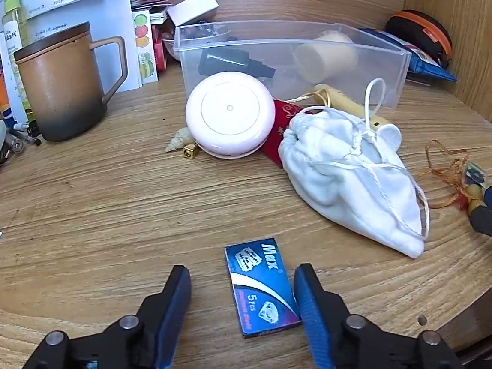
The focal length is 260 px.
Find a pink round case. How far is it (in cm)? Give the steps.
Location: (229, 115)
Opposite edges: (185, 115), (275, 115)
Size in pixels = 275 − 185 = 90 px
Physical size ≈ 6.1 cm
Distance from the camera = focal length × physical size / size in pixels = 260 × 6.1 / 90 = 17.6 cm
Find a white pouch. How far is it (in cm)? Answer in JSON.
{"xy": [355, 190], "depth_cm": 13.0}
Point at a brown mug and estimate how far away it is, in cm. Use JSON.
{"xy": [61, 87], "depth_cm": 19.0}
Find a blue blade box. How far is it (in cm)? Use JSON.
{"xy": [263, 287], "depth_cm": 11.7}
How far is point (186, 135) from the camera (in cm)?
20.3
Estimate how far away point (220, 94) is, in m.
0.167
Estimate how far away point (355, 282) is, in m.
0.126
